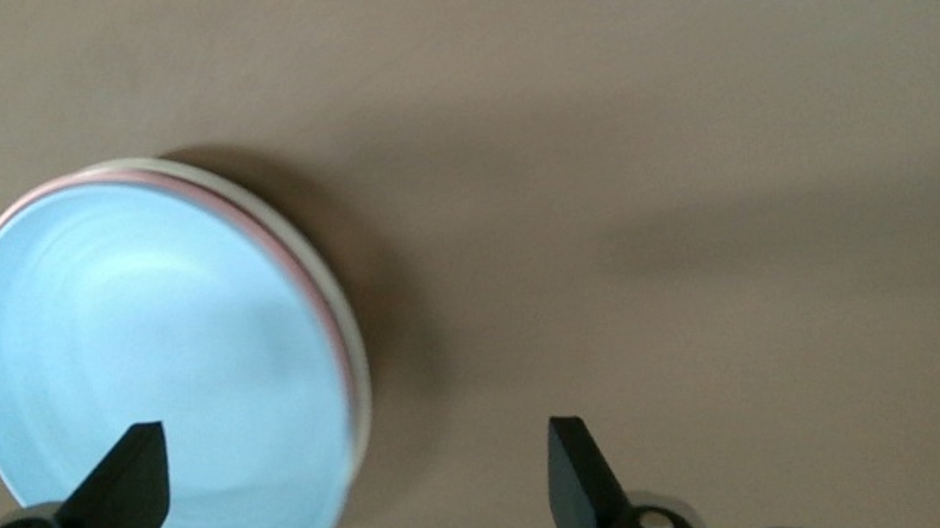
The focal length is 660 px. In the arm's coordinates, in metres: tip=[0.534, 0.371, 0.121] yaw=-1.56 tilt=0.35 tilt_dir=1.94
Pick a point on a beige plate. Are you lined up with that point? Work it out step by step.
Beige plate: at (319, 263)
Spot straight below the gripper: (466, 270)
Offset right in the image ≈ -0.058 m
Offset up in the image ≈ 0.004 m
Image right, in the arm's axes = (cos(yaw), sin(yaw)) = (cos(-1.56), sin(-1.56)) = (0.011, -1.000)
Image up, in the arm's axes = (-sin(yaw), cos(yaw)) = (1.000, 0.011)
Move = offset right * image right + offset up * image up = -0.058 * (0.011, -1.000) + 0.004 * (1.000, 0.011) = (0.003, 0.058) m
Goal = tip + move = (0.534, 0.371) + (0.003, 0.058) = (0.537, 0.429) m
Distance to move = sqrt(0.003^2 + 0.058^2) = 0.058 m
Lined up (within 0.02 m)? 0.058 >= 0.02, so no
